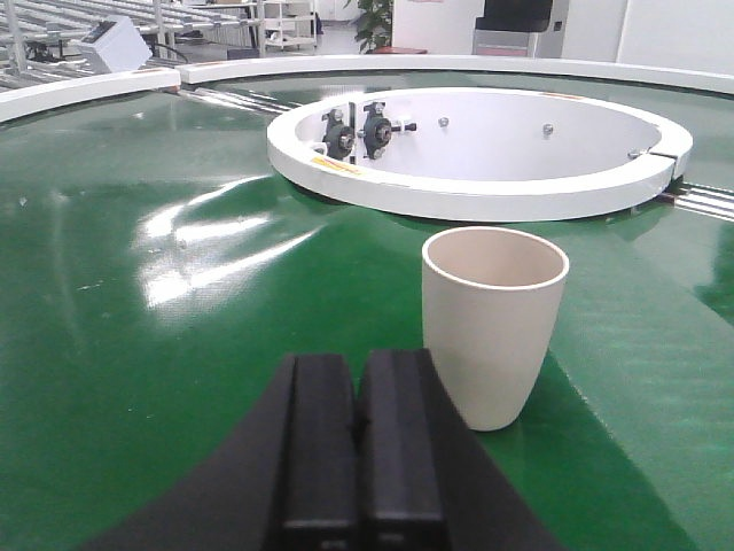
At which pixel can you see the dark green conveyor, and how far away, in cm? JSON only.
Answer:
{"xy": [150, 287], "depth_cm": 47.4}

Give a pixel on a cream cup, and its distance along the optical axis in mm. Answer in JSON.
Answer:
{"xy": [493, 320], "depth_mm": 284}

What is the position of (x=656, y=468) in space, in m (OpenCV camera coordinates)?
(0.160, 0.117, 0.304)

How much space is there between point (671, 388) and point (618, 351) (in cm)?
4.2

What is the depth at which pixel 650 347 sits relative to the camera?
403mm

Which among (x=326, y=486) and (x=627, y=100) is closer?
(x=326, y=486)

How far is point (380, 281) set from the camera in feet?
1.597

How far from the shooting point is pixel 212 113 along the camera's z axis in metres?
1.082

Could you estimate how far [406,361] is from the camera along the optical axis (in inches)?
4.35

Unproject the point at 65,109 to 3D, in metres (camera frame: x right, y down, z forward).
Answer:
(-0.550, -0.266, 1.084)

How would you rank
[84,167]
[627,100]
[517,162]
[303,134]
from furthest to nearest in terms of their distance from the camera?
[627,100] → [517,162] → [303,134] → [84,167]

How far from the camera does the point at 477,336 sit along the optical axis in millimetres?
291

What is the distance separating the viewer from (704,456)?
0.312 meters

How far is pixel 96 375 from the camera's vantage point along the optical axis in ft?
1.213

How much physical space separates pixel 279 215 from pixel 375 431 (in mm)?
538

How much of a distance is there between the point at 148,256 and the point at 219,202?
0.467 ft

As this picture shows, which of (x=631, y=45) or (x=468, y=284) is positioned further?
(x=631, y=45)

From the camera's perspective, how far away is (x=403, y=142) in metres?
1.102

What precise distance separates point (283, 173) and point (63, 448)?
0.453 m
